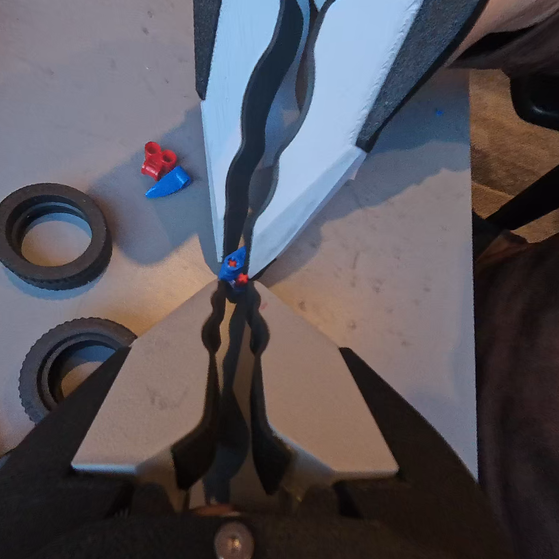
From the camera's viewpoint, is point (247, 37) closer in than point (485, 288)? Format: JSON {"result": true}
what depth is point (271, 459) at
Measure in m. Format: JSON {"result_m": 0.068}
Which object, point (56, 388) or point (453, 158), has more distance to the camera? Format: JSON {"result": "point (453, 158)"}
